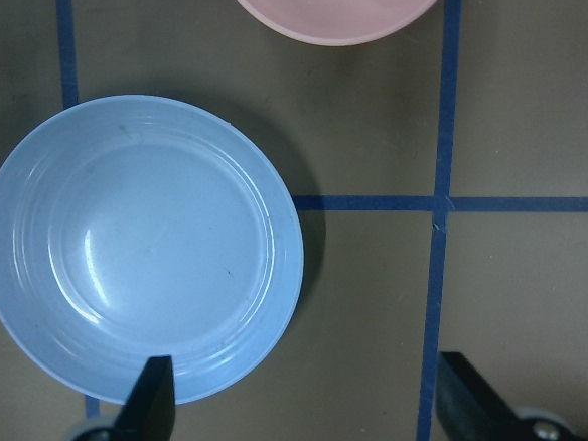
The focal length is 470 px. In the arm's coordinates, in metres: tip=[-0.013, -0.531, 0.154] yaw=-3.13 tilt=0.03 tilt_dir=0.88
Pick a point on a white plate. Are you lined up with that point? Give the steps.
White plate: pixel (141, 237)
Spot straight below the gripper: (292, 267)
Offset right in the image ≈ -0.099 m
Offset up in the image ≈ 0.018 m
Image right, in the arm's axes = (cos(yaw), sin(yaw)) = (cos(-3.13), sin(-3.13)) = (-1.000, -0.012)
Image up, in the arm's axes = (-sin(yaw), cos(yaw)) = (0.012, -1.000)
Move = offset right × image right + offset up × image up = -0.099 × (-1.000, -0.012) + 0.018 × (0.012, -1.000) = (0.099, -0.017) m
New position = tip + move = (-0.013, -0.531) + (0.099, -0.017) = (0.086, -0.548) m
Length of the move = √(0.099² + (-0.017)²) = 0.100 m
Lined up (within 0.02 m)? 0.100 ≥ 0.02, so no
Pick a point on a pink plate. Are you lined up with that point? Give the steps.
Pink plate: pixel (318, 0)
Spot straight below the gripper: (292, 267)
Offset right in the image ≈ 0.017 m
Offset up in the image ≈ 0.161 m
Image right, in the arm's axes = (cos(yaw), sin(yaw)) = (cos(-3.13), sin(-3.13)) = (-1.000, -0.012)
Image up, in the arm's axes = (-sin(yaw), cos(yaw)) = (0.012, -1.000)
Move = offset right × image right + offset up × image up = 0.017 × (-1.000, -0.012) + 0.161 × (0.012, -1.000) = (-0.015, -0.161) m
New position = tip + move = (-0.013, -0.531) + (-0.015, -0.161) = (-0.028, -0.692) m
Length of the move = √((-0.015)² + (-0.161)²) = 0.162 m
Lined up (within 0.02 m)? 0.162 ≥ 0.02, so no
